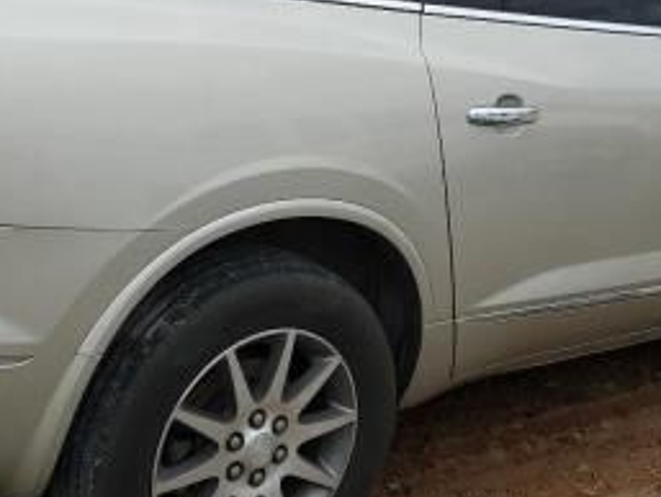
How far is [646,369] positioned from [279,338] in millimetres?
2141

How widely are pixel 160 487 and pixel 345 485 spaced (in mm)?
493

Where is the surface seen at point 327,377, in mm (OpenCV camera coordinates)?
(-6, 272, 3008)

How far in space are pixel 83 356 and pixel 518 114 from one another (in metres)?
1.17

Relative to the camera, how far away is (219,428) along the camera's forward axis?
9.40ft

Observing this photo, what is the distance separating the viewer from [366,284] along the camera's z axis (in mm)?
3180

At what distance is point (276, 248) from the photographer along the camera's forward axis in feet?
9.51

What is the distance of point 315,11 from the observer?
2.89 metres

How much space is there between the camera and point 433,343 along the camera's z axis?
10.8 feet

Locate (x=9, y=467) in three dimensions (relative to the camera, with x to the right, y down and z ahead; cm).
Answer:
(-60, 41, 265)

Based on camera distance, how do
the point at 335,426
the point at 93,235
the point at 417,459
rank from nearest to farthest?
the point at 93,235
the point at 335,426
the point at 417,459

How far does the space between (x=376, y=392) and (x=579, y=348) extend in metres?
0.84

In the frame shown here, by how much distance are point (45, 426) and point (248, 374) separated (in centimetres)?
47

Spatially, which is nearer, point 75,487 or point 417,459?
point 75,487

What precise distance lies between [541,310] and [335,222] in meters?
0.74

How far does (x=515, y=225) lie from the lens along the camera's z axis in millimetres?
3267

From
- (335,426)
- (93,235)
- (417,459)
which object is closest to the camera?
(93,235)

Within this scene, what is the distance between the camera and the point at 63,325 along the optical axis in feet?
8.40

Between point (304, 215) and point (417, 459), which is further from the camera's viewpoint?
point (417, 459)

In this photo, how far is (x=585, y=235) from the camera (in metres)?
3.46

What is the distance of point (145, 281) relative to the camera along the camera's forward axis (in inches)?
103

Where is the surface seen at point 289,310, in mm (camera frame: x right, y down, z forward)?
(-84, 124, 2854)
